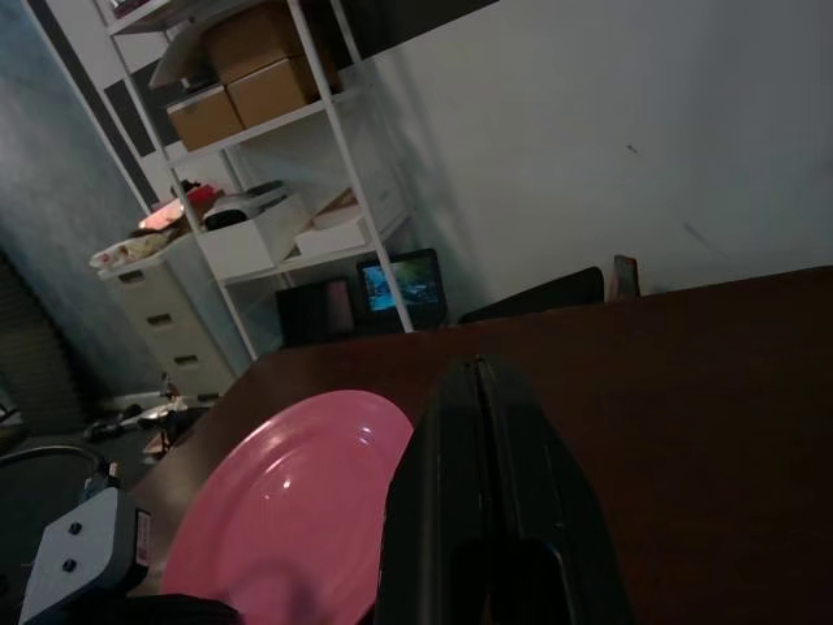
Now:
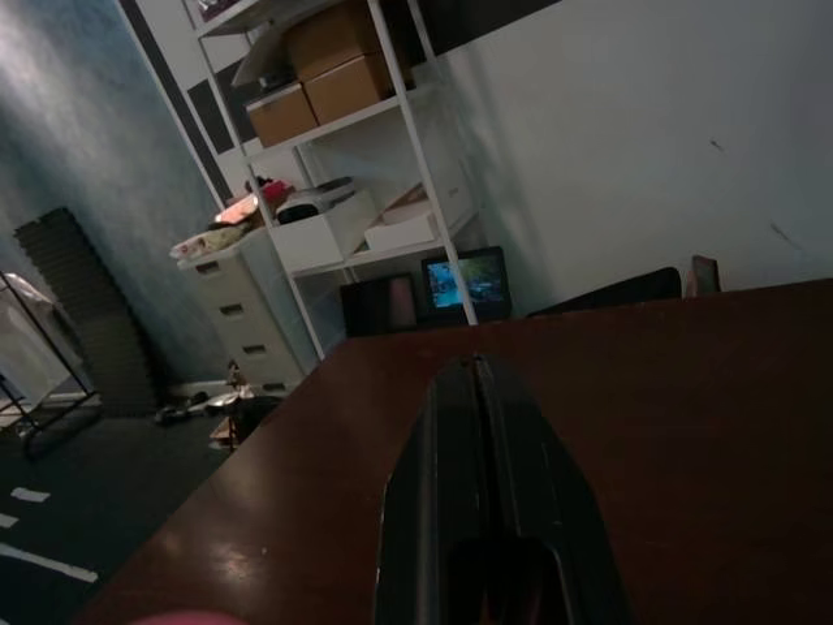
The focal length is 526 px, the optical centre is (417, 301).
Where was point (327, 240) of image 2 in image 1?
[257, 246]
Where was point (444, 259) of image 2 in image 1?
[378, 263]
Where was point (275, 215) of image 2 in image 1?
[202, 221]
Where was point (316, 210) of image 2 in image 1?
[245, 215]
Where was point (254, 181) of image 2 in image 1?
[178, 186]
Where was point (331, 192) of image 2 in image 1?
[260, 196]
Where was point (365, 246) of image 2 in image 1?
[296, 252]
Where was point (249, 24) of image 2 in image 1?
[167, 21]
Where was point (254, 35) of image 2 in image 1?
[173, 33]
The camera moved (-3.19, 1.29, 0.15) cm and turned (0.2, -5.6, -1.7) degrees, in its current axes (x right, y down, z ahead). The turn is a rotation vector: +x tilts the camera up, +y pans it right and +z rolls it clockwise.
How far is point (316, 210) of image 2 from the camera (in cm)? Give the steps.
Same point in image 1: (245, 215)
Lens distortion: small
Without the rotation = (245, 215) rotated by (-0.2, 5.6, 1.7) degrees = (303, 215)
Parallax in x = 303 - 316 = -13 px
Pixels from centre = 303 - 417 = -114 px
Depth = (focal length · move right - pixels from centre · move ahead) / parallax = (526 · (-3.19) - (-114) · 0.15) / (-13) = (-1677.94 - (-17.1)) / (-13) = -1660.84 / (-13) = 127.8 cm
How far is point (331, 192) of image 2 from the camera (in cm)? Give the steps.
Same point in image 1: (260, 196)
Lens distortion: small
Without the rotation = (260, 196) rotated by (-0.2, 5.6, 1.7) degrees = (318, 197)
Parallax in x = 318 - 331 = -13 px
Pixels from centre = 318 - 417 = -99 px
Depth = (focal length · move right - pixels from centre · move ahead) / parallax = (526 · (-3.19) - (-99) · 0.15) / (-13) = (-1677.94 - (-14.85)) / (-13) = -1663.09 / (-13) = 127.9 cm
